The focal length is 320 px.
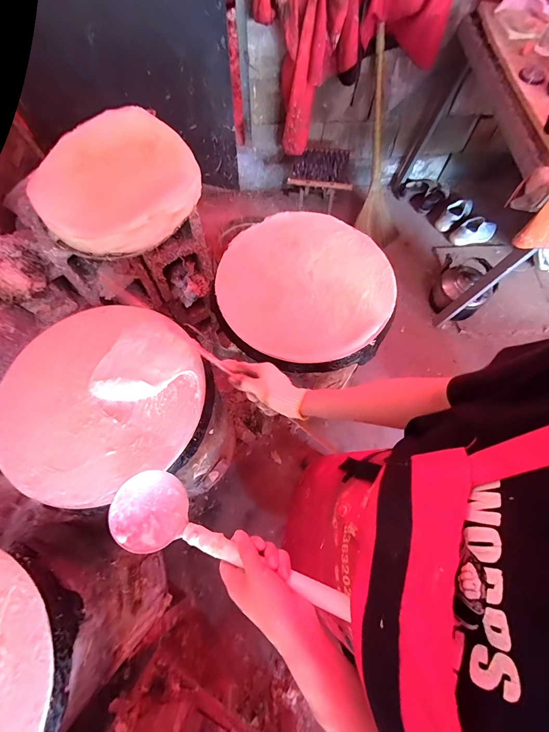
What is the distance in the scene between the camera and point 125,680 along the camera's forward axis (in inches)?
44.07

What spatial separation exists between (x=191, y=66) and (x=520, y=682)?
5.327ft

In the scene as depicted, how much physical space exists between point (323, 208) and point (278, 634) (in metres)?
2.07

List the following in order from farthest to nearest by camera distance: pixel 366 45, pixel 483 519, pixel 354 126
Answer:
1. pixel 354 126
2. pixel 366 45
3. pixel 483 519

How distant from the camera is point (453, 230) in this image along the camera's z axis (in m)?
1.85

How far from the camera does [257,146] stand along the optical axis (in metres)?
1.70

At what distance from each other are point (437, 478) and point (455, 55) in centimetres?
175.6

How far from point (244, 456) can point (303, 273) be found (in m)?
0.91

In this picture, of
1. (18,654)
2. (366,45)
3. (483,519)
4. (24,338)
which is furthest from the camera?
(366,45)

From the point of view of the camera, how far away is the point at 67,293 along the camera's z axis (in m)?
0.95

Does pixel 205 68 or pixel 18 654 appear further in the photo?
pixel 205 68

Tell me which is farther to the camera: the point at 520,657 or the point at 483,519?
the point at 483,519

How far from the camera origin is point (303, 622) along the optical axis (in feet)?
0.99

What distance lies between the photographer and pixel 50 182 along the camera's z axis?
2.468 ft

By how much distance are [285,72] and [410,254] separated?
1.09m

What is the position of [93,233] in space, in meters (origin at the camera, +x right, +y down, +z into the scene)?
(-0.401, -0.293, 0.709)

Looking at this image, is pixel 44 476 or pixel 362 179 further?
pixel 362 179

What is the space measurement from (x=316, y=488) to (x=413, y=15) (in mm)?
1654

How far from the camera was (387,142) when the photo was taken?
174.0 cm

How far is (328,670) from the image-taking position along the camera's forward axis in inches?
11.02

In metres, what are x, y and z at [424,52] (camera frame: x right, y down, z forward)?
(0.613, -1.280, 1.307)

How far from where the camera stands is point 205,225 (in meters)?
1.74

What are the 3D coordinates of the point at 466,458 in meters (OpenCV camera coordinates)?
(0.156, 0.075, 0.259)
